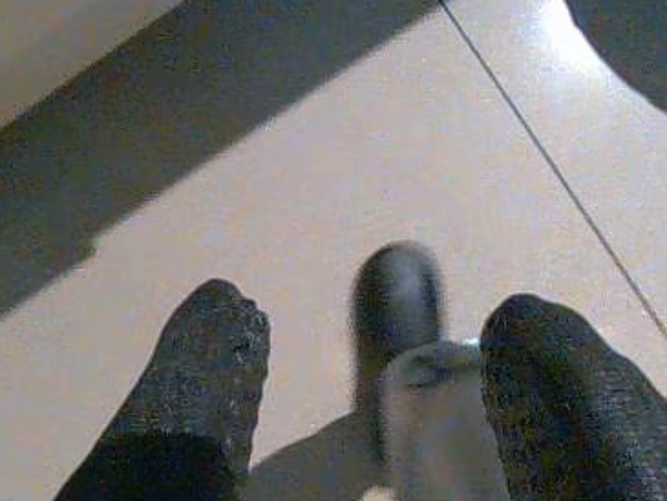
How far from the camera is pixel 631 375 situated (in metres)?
0.077

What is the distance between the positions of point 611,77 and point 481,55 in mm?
110

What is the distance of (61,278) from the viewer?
0.636 metres

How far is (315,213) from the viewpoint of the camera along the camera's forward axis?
0.634 meters

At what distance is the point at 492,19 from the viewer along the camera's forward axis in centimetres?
63.6

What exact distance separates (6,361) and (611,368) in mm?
652

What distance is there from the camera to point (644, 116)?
0.629m

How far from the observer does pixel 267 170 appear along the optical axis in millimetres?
636

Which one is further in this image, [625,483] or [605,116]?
[605,116]

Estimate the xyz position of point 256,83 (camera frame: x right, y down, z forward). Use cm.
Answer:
(-6.7, -14.4, 63.7)

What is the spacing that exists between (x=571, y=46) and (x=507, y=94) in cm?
6.7

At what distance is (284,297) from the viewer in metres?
0.633

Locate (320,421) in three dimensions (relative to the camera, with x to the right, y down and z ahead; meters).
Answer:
(-0.012, 0.147, 0.623)

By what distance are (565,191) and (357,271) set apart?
189 mm

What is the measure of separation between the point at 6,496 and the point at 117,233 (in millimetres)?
257

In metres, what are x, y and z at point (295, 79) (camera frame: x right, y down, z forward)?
(-0.034, -0.147, 0.637)

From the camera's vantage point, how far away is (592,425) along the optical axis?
0.230 ft

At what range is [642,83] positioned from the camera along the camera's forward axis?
24.77 inches

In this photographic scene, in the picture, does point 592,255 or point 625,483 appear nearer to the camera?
point 625,483
